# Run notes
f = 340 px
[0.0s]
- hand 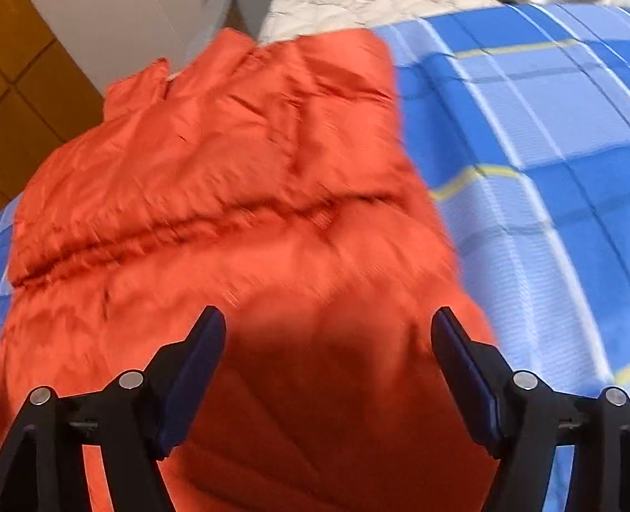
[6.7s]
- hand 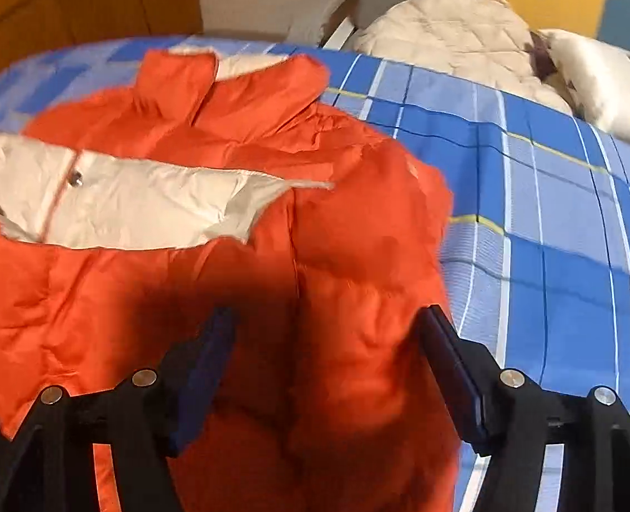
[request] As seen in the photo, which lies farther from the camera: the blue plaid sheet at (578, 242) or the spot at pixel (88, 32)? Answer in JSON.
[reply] {"estimate": "spot at pixel (88, 32)"}
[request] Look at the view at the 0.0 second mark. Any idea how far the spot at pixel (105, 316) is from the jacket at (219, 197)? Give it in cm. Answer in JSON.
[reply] {"estimate_cm": 11.9}
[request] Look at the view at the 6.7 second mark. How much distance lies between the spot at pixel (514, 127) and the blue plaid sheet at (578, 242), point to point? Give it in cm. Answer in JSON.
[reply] {"estimate_cm": 17.7}
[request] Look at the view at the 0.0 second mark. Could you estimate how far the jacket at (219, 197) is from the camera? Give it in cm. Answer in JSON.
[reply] {"estimate_cm": 20.2}
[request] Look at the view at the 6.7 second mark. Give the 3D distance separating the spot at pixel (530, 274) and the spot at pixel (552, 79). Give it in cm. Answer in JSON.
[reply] {"estimate_cm": 74.7}
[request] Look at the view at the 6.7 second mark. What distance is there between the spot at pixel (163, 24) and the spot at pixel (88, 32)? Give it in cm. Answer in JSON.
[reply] {"estimate_cm": 44.8}
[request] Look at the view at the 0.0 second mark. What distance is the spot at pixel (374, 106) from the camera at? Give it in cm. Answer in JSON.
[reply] {"estimate_cm": 22.2}
